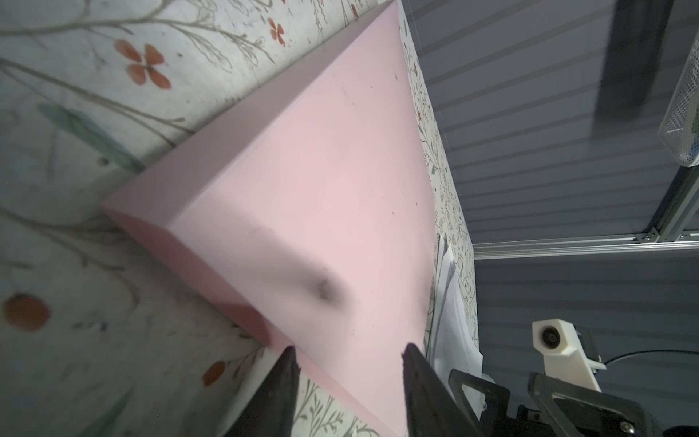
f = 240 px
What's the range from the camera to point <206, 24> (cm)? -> 9.6 centimeters.
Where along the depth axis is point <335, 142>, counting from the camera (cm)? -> 12.1 centimeters.
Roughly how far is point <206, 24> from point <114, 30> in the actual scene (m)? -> 0.034 meters.
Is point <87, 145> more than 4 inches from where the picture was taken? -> No.
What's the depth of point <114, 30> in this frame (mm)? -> 72 millimeters.
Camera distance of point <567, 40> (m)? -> 0.395 meters.
